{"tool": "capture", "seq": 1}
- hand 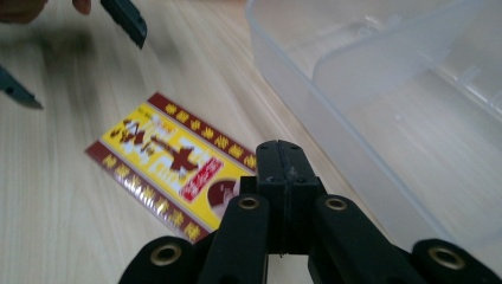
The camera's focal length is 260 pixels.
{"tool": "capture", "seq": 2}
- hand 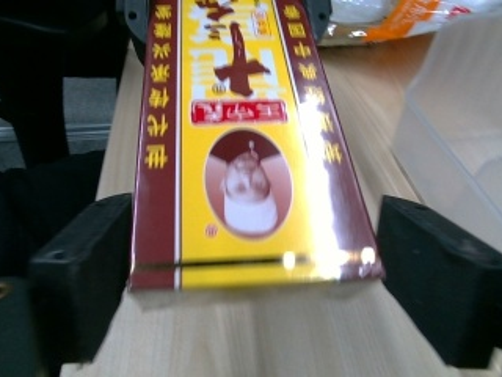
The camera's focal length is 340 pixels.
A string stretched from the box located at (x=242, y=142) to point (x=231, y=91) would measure 18 millimeters.
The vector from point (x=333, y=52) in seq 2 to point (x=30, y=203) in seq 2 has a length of 336 millimeters.
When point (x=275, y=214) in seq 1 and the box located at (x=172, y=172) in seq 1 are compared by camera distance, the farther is the box located at (x=172, y=172) in seq 1.
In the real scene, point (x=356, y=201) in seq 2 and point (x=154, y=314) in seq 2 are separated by 136 millimeters, point to point.
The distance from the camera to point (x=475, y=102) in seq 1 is 189 millimeters.
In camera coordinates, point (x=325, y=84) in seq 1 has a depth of 156 millimeters.
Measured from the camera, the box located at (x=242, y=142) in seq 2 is 88 millimeters away.
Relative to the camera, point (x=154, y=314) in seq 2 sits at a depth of 180 millimeters.
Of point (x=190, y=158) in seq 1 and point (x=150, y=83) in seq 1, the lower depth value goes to point (x=190, y=158) in seq 1.
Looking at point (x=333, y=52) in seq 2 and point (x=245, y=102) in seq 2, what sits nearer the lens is point (x=245, y=102) in seq 2.
